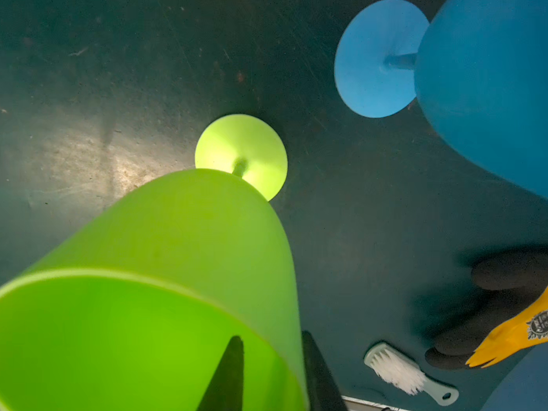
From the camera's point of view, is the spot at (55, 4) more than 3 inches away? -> yes
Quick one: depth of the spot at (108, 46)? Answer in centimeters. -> 17.5 centimeters
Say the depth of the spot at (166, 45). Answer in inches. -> 7.0 inches
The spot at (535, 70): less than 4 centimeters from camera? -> no
